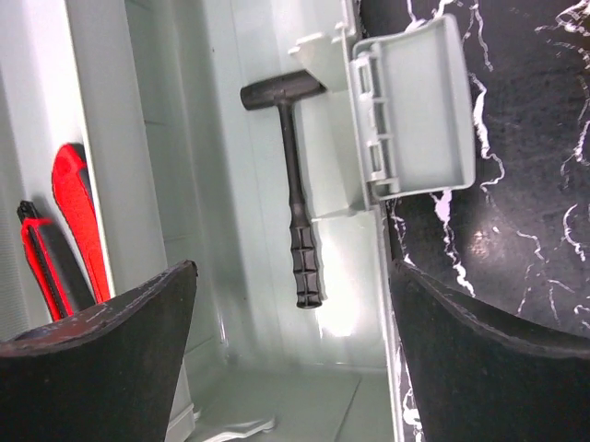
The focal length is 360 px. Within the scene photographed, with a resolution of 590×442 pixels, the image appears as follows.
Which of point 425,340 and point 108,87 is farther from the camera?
point 108,87

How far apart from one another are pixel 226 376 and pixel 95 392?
30.4 centimetres

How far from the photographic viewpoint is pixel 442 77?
18.8 centimetres

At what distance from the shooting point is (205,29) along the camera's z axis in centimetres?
34.1

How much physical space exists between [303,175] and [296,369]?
0.605ft

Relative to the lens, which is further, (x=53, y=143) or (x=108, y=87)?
(x=53, y=143)

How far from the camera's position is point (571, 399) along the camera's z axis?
5.5 centimetres

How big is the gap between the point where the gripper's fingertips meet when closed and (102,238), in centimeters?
11.8

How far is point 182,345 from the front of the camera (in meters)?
0.129

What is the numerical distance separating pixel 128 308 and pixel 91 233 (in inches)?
6.57

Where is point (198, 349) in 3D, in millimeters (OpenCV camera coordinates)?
(-98, 123, 353)

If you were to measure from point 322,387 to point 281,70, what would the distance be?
280 millimetres

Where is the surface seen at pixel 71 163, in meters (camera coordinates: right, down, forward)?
(-0.147, -0.040, 0.232)

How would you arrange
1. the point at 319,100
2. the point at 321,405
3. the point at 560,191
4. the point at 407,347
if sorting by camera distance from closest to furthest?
the point at 407,347
the point at 560,191
the point at 321,405
the point at 319,100

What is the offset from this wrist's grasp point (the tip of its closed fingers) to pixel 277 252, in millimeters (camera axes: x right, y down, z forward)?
(-19, 7, 193)

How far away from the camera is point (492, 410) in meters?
0.071

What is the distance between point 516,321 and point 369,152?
0.416ft

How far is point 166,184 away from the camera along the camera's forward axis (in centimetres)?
34.1

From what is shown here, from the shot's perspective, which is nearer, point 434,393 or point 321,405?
point 434,393

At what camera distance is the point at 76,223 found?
238 mm

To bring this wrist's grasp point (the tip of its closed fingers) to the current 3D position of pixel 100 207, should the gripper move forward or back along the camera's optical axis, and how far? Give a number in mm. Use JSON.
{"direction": "forward", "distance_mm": 49}

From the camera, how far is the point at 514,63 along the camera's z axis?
0.841 ft

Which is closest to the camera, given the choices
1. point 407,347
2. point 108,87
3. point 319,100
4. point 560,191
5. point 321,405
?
point 407,347

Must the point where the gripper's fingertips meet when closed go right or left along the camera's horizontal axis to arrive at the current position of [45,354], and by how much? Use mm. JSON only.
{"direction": "left", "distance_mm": 41}

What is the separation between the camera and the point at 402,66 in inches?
7.64

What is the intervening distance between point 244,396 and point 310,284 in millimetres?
114

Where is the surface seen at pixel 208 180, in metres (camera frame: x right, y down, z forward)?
(-0.089, -0.044, 0.356)
